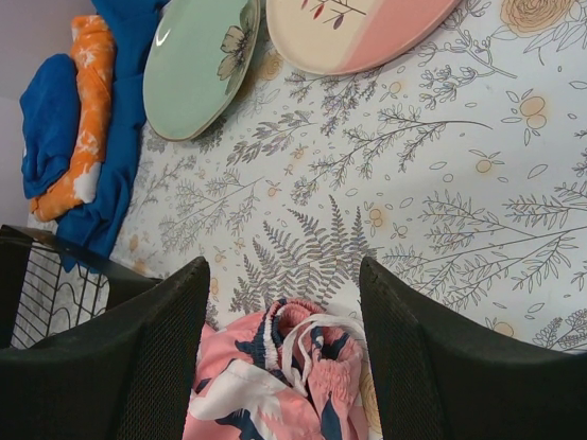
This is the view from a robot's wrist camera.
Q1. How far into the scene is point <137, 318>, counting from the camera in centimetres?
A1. 8.9

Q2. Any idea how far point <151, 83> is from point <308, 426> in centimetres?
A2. 41.8

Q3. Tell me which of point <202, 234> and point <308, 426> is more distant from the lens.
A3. point <202, 234>

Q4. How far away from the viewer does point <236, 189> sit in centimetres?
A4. 40.0

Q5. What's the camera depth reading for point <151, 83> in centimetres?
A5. 49.8

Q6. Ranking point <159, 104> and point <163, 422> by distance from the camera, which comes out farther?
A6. point <159, 104>

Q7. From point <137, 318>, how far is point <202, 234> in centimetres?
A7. 34.0

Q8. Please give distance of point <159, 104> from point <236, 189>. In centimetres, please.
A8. 16.8

